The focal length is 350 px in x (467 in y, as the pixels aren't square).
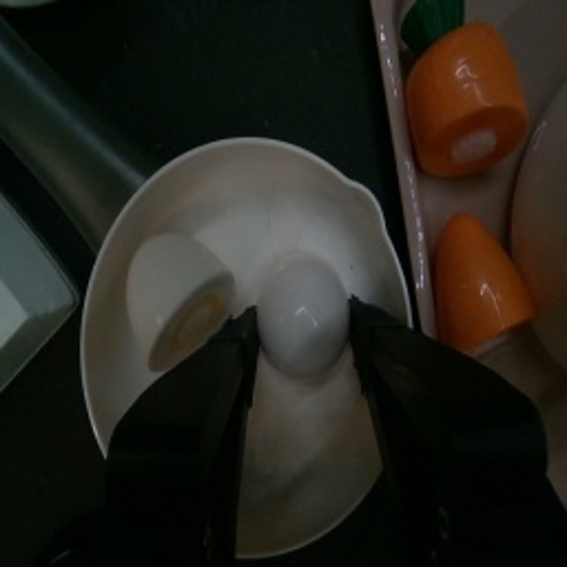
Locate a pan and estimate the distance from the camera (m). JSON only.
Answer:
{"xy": [266, 452], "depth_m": 0.147}

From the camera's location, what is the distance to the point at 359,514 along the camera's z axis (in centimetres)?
16.1

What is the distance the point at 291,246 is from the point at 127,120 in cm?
8.0

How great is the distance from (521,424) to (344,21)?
5.00 inches

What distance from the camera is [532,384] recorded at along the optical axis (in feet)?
0.507

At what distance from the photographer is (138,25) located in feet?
0.465

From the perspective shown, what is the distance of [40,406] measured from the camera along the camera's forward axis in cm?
15.7

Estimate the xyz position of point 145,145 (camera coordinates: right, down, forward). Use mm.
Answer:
(-59, -44, 147)

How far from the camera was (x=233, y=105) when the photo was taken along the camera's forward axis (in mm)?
145

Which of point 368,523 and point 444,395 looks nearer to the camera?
point 444,395

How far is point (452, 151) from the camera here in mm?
123

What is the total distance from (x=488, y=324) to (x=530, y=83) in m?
0.081

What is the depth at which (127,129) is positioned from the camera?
5.76 inches

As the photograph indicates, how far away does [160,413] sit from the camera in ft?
0.256

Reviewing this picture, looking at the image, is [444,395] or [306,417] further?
[306,417]

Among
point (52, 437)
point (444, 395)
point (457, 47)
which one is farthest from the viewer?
point (52, 437)

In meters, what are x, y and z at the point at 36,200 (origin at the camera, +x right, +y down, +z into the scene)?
(-0.106, -0.027, 0.147)
